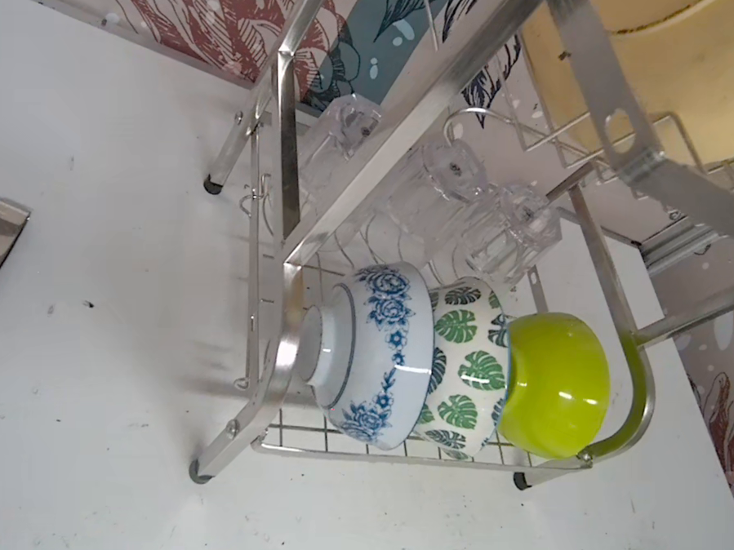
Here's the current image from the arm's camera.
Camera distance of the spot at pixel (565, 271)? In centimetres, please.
About 75.0 centimetres from the camera.

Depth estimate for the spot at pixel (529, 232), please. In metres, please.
About 0.466 metres.

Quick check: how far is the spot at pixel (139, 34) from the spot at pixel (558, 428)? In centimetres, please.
50.5 centimetres

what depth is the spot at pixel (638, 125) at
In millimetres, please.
About 144 millimetres.

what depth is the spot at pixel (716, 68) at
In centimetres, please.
It's 18.0 centimetres away.

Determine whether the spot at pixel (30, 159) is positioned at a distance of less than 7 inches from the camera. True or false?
false

